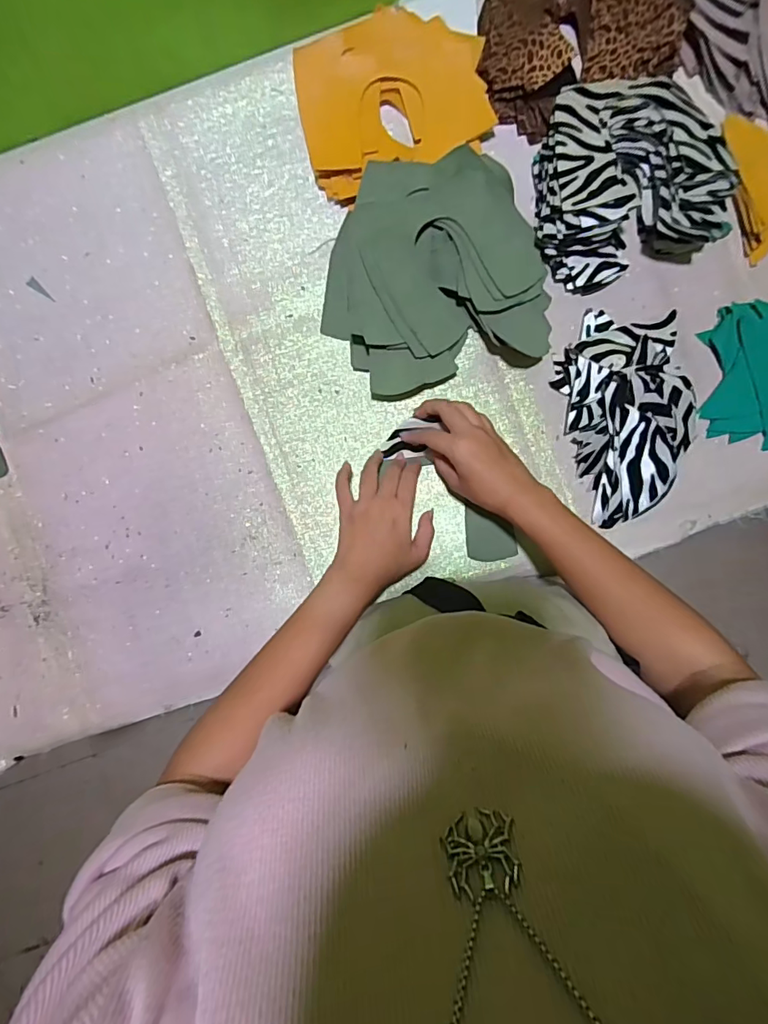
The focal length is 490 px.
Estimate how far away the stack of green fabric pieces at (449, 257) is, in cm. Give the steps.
Edge pixels: (405, 161), (405, 397)
True size ~ 23.2 cm
Size in the image = 397 - 161 = 236 px
Depth = focal length * true size / size in the image = 490 * 23.2 / 236 = 48.2 cm
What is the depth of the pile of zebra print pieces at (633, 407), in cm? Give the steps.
Edge pixels: (590, 310), (640, 517)
True size ~ 20.7 cm
Size in the image = sqrt((640 - 590)**2 + (517 - 310)**2) = 213 px
Depth = focal length * true size / size in the image = 490 * 20.7 / 213 = 47.6 cm
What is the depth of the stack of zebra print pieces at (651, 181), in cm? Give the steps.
Edge pixels: (594, 83), (594, 292)
True size ~ 20.2 cm
Size in the image = 292 - 83 = 209 px
Depth = focal length * true size / size in the image = 490 * 20.2 / 209 = 47.4 cm
